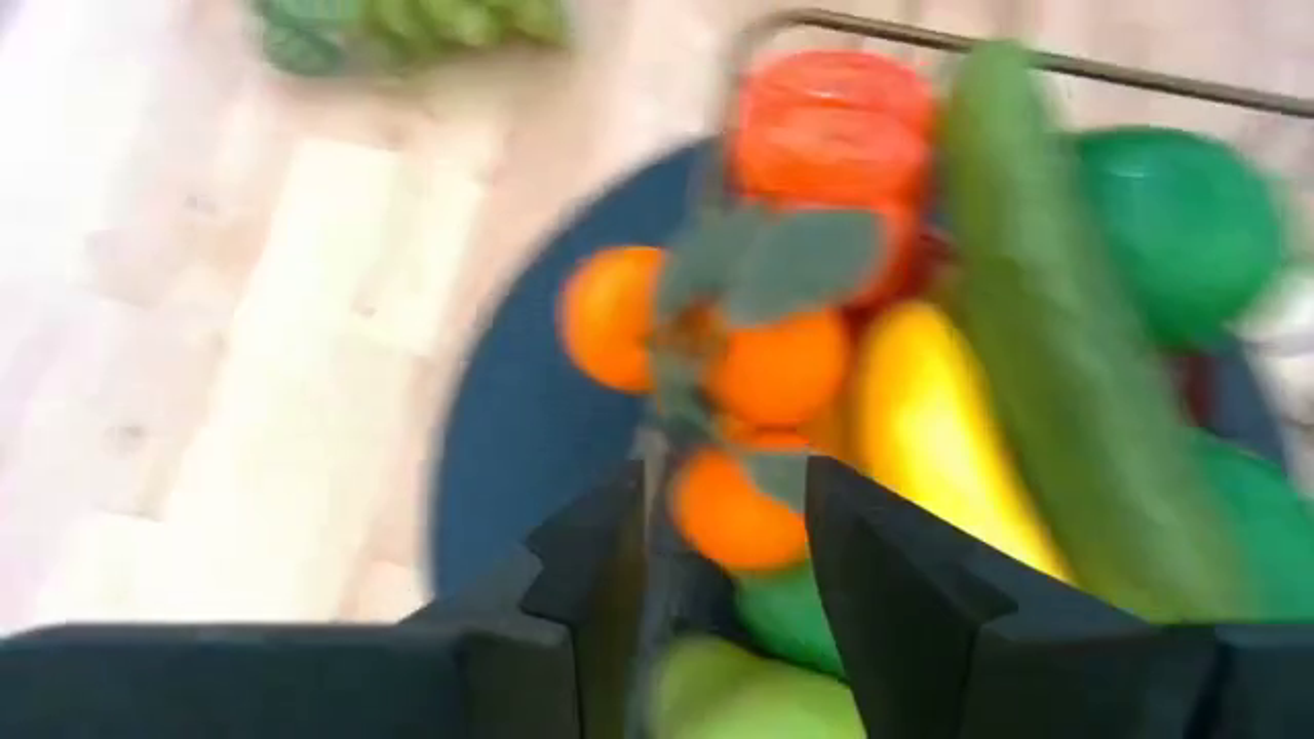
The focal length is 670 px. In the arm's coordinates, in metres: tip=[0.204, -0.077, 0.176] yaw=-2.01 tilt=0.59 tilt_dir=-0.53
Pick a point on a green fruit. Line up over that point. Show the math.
Green fruit: pixel (1183, 198)
Spot straight below the gripper: (683, 510)
Offset right in the image ≈ 0.140 m
Offset up in the image ≈ 0.086 m
Image right, in the arm's axes = (cos(yaw), sin(yaw)) = (cos(-2.01), sin(-2.01)) = (-0.425, -0.905)
Image up, in the arm's axes = (-sin(yaw), cos(yaw)) = (0.905, -0.425)
Move = offset right × image right + offset up × image up = 0.140 × (-0.425, -0.905) + 0.086 × (0.905, -0.425) = (0.018, -0.163) m
New position = tip + move = (0.204, -0.077) + (0.018, -0.163) = (0.222, -0.240) m
Distance to move = √(0.018² + (-0.163)²) = 0.164 m
Lined up already (within 0.02 m)? 0.164 ≥ 0.02, so no
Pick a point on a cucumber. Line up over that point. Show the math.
Cucumber: pixel (1097, 432)
Spot straight below the gripper: (683, 510)
Offset right in the image ≈ 0.096 m
Offset up in the image ≈ 0.017 m
Image right, in the arm's axes = (cos(yaw), sin(yaw)) = (cos(-2.01), sin(-2.01)) = (-0.425, -0.905)
Image up, in the arm's axes = (-sin(yaw), cos(yaw)) = (0.905, -0.425)
Move = offset right × image right + offset up × image up = 0.096 × (-0.425, -0.905) + 0.017 × (0.905, -0.425) = (-0.025, -0.094) m
New position = tip + move = (0.204, -0.077) + (-0.025, -0.094) = (0.179, -0.171) m
Distance to move = √((-0.025)² + (-0.094)²) = 0.097 m
Lined up already (within 0.02 m)? 0.097 ≥ 0.02, so no
